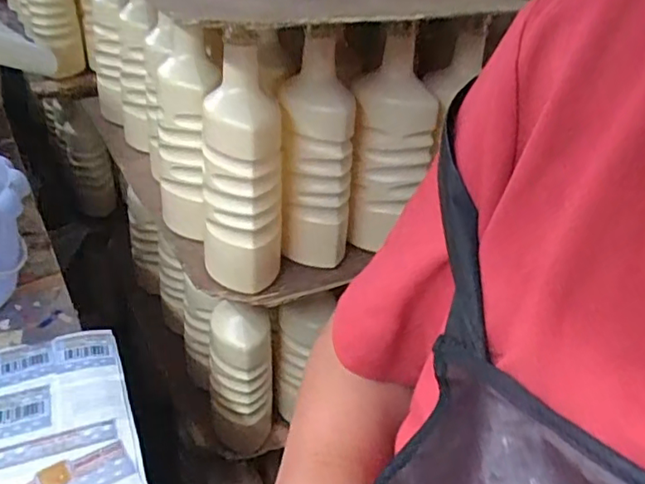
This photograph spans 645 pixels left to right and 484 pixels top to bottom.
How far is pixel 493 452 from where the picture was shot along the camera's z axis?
0.214 meters

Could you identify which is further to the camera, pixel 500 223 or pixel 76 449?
pixel 76 449

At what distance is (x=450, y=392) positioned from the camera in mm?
244

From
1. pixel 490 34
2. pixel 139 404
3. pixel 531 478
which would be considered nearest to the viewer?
pixel 531 478

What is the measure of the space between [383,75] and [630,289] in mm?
396

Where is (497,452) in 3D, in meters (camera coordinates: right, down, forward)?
(0.063, 0.075, 0.213)

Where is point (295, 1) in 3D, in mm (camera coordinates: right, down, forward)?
(-22, -196, 484)

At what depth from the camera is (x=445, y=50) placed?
23.02 inches

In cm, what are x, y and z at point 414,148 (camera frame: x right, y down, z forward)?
(8.9, -9.1, 58.2)

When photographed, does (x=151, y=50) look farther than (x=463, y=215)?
Yes

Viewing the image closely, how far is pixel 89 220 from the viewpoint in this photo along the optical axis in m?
1.297

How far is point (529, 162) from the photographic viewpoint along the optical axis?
0.733 feet

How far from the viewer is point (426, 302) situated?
288 mm

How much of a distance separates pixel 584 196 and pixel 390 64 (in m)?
0.373

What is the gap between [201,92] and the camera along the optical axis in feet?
1.736

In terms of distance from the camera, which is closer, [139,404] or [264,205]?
[264,205]

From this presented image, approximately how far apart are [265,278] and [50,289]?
0.203m

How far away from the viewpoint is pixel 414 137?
0.576m

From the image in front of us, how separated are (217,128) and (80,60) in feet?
2.586

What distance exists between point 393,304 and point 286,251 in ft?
1.106

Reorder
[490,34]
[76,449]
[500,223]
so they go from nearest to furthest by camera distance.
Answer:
1. [500,223]
2. [76,449]
3. [490,34]

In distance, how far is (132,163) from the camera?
2.807 feet

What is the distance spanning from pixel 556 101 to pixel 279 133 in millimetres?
320
